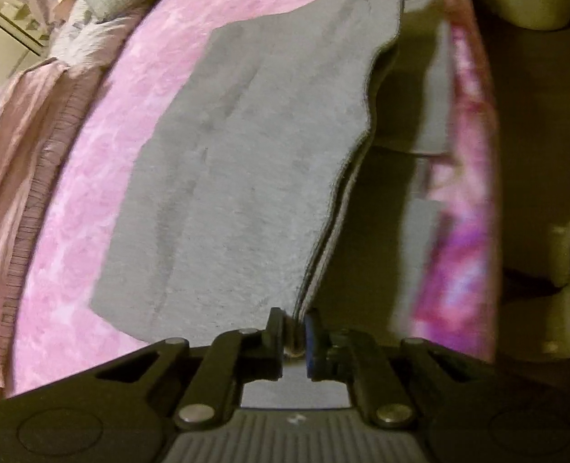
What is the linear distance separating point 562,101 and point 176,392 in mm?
1015

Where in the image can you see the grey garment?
[238, 183]

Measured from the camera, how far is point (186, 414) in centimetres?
6.0

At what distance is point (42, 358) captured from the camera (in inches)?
16.56

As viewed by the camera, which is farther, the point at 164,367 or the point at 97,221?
the point at 97,221

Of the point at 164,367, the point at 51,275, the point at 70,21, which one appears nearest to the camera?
the point at 164,367

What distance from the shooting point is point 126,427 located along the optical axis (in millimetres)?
53

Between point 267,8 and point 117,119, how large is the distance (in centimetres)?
33.5

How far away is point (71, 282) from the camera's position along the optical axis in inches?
17.17

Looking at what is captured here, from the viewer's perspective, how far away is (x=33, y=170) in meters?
0.61

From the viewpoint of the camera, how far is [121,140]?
0.50 meters

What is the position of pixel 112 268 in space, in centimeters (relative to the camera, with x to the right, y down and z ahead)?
(-17.8, 3.7, 31.1)

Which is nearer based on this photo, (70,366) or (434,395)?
(434,395)

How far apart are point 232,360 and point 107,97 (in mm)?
777

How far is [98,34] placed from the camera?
72.9 cm

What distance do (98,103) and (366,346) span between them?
2.736 feet

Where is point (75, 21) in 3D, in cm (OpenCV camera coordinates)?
(-69.5, -68.8, 77.8)

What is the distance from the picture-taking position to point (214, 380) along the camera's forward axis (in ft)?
0.24
